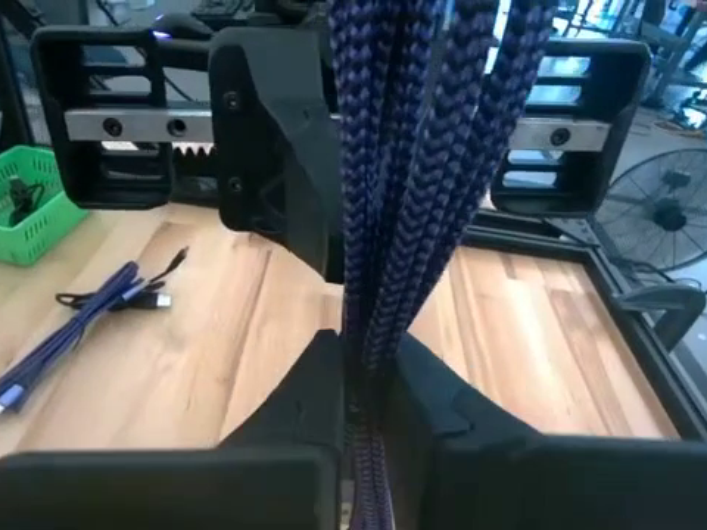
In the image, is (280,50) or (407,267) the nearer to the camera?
(407,267)

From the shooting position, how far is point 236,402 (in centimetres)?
37.8

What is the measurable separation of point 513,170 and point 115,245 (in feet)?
1.514

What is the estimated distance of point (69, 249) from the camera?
19.17 inches

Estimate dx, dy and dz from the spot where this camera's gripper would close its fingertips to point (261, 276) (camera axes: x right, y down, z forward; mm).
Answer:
(-100, -7, 399)

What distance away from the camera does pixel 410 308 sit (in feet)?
0.279

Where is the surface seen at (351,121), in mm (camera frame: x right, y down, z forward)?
(0, -22, 73)

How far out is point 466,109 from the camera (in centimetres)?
7.0

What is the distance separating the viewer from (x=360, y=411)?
0.093 meters

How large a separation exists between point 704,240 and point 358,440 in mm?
2480

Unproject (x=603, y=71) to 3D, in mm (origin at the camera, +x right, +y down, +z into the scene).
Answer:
(78, -61, 157)

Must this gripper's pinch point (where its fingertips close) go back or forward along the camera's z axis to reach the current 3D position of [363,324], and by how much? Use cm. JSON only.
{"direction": "back", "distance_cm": 1.9}

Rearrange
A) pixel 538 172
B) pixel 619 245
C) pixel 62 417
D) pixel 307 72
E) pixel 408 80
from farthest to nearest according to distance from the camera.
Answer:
1. pixel 619 245
2. pixel 62 417
3. pixel 538 172
4. pixel 307 72
5. pixel 408 80

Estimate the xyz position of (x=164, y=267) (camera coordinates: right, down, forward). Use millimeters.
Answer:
(-202, 2, 492)

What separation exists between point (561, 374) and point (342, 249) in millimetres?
439

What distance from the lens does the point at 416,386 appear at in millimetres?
77

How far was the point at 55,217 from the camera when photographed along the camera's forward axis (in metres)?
0.470

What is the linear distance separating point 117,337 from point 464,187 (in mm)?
408

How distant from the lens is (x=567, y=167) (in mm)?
175

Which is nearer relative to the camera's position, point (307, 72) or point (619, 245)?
point (307, 72)

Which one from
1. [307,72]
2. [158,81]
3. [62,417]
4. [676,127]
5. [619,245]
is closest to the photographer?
[307,72]

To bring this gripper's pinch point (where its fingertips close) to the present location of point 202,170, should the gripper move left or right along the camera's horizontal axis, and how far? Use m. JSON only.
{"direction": "left", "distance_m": 0.053}

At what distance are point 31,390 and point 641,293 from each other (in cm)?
59.5

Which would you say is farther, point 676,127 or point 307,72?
point 676,127

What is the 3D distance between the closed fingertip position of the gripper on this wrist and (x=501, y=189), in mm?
96

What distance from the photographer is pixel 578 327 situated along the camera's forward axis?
0.530 m

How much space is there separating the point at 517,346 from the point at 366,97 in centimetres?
46.1
